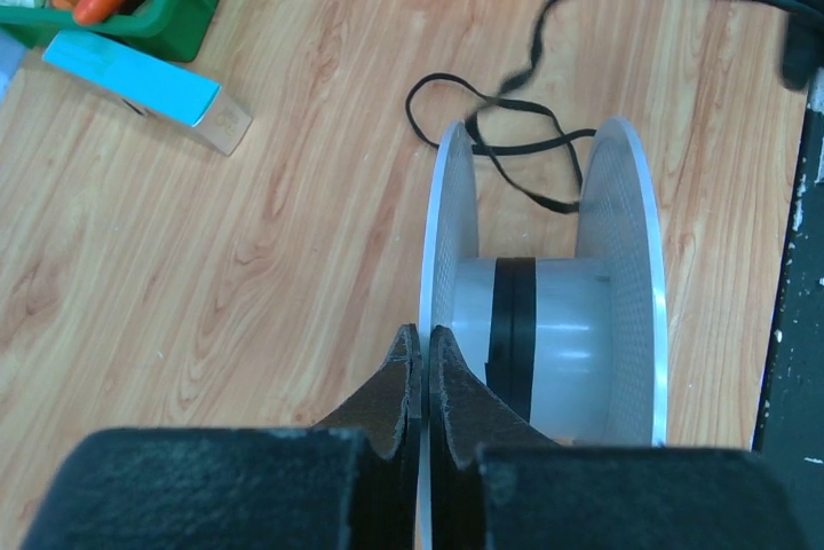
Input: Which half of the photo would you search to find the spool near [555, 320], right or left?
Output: right
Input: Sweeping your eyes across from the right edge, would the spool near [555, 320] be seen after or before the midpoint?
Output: before
